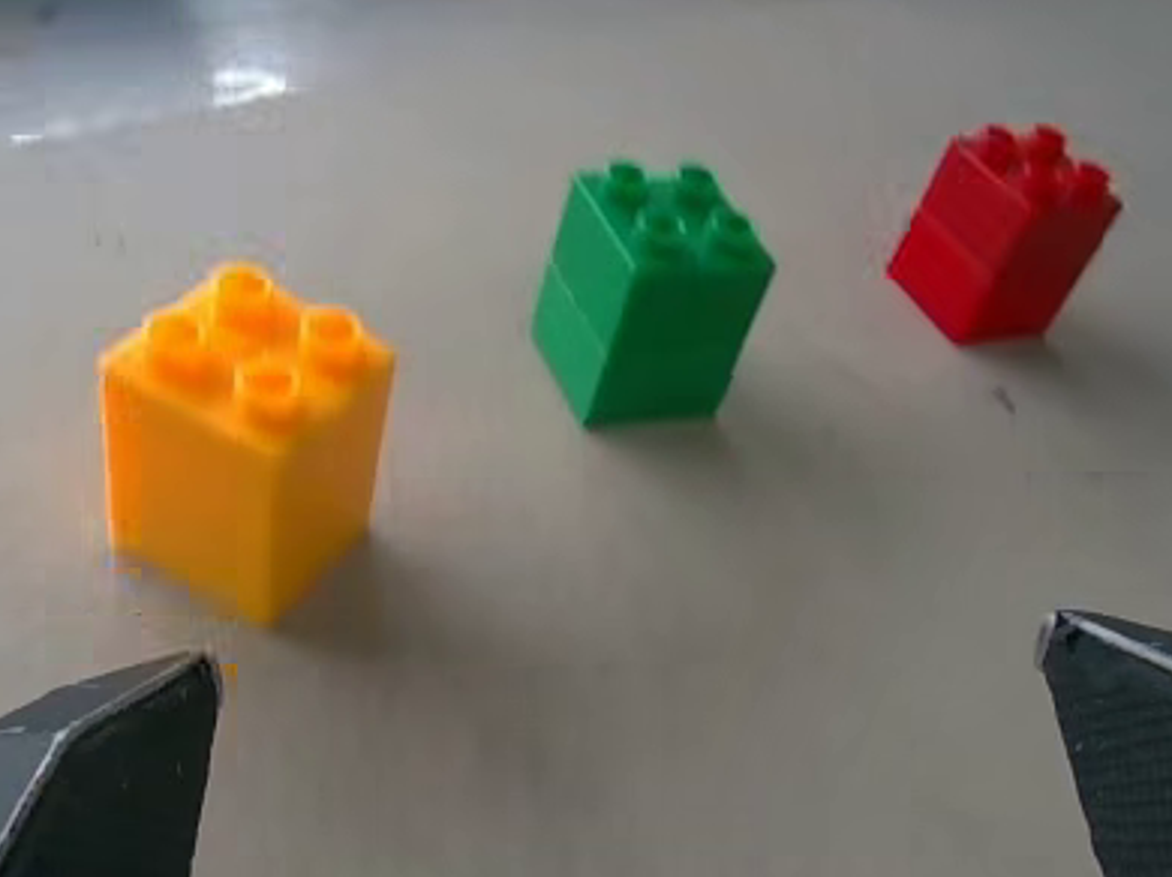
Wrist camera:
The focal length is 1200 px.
[INFO] the green cube measured width: 0.04 m
